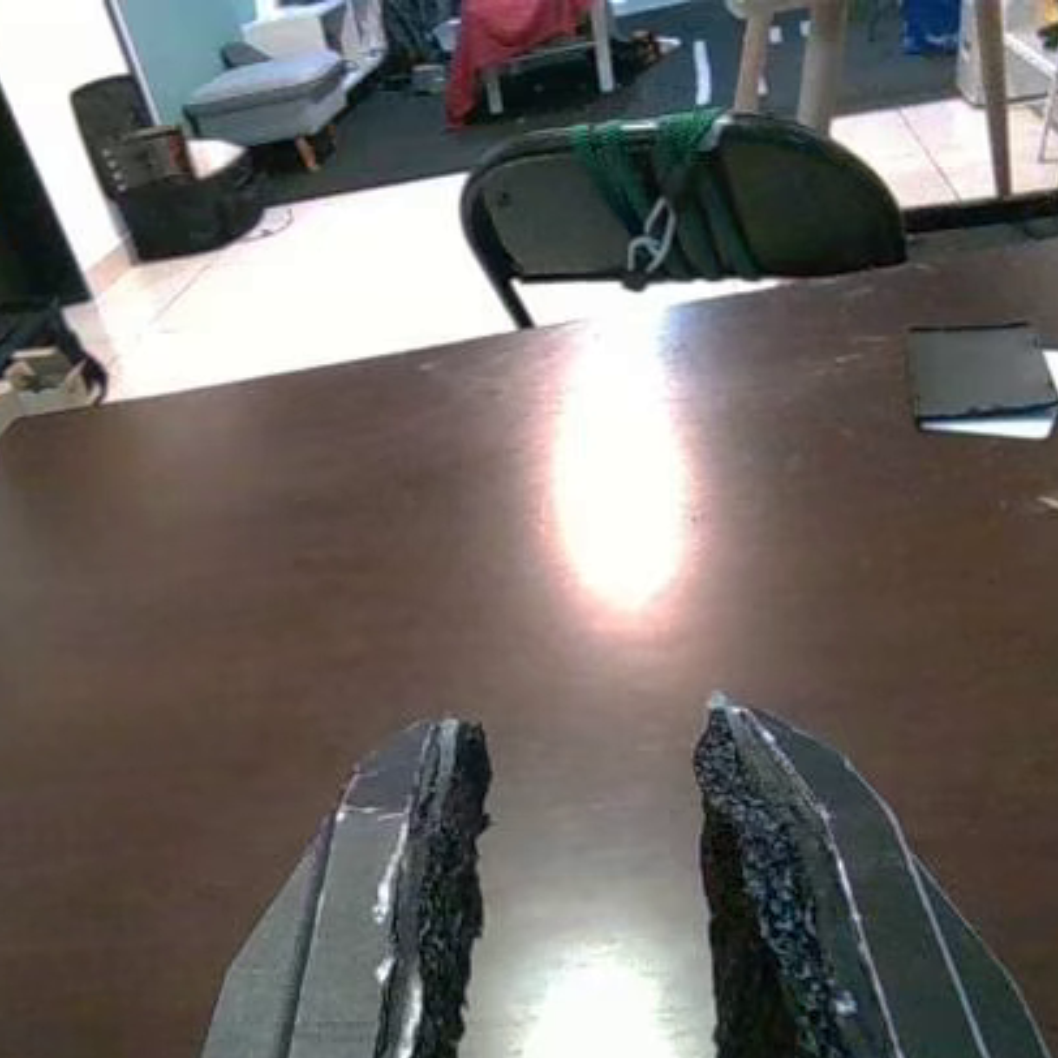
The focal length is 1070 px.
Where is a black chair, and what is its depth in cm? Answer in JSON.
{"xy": [686, 196], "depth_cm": 84.0}
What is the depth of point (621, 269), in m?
0.926
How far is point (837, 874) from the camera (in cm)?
7.9
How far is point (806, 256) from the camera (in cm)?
86.8
